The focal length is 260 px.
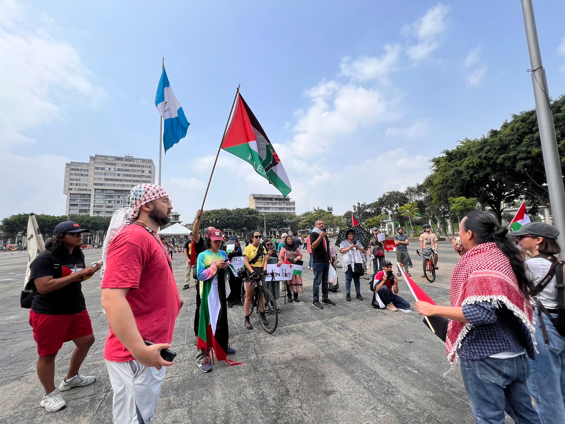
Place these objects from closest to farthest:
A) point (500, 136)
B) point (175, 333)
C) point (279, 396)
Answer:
point (279, 396), point (175, 333), point (500, 136)

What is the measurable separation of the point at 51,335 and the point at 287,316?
381cm

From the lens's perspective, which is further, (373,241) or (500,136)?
(500,136)

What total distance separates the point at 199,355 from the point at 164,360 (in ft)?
8.29

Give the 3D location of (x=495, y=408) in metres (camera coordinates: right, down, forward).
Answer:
(1.23, 1.13, 1.48)

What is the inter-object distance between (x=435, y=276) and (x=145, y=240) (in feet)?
32.8

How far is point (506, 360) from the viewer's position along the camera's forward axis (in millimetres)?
1466

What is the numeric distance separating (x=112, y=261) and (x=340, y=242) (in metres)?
6.16

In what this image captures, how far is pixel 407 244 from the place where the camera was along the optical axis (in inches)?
340

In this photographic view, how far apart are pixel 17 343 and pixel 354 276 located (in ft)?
22.4

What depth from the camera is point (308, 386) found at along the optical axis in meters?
2.83

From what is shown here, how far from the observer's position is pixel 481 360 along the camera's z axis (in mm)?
1512

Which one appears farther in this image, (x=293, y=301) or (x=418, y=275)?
(x=418, y=275)

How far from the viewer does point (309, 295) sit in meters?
7.25

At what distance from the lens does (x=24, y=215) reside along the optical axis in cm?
5803

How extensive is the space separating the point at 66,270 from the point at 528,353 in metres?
3.94

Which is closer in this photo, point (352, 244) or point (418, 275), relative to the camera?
point (352, 244)

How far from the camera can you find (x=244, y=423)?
91.0 inches

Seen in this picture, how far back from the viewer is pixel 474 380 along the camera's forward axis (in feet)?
5.07

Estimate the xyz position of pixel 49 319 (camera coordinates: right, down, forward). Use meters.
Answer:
(-2.35, 1.08, 2.58)

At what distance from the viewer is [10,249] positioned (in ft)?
190

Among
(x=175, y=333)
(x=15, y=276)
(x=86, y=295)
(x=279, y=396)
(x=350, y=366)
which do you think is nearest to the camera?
(x=279, y=396)

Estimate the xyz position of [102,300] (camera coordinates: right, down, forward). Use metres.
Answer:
(-0.85, 0.42, 1.21)
